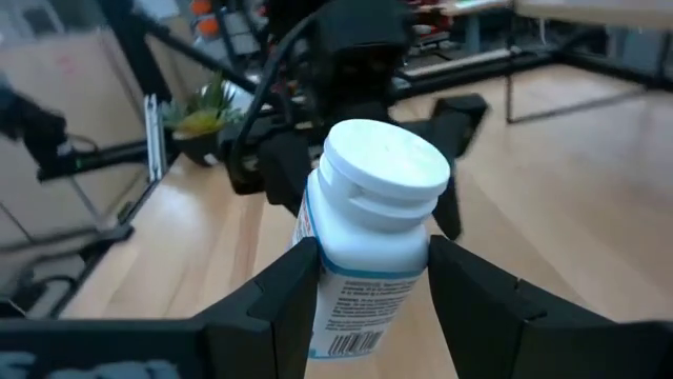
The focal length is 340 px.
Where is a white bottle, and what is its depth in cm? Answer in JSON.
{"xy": [380, 178], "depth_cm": 8.9}
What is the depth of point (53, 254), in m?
2.013
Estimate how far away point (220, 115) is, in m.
0.524
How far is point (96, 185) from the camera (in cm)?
207.0
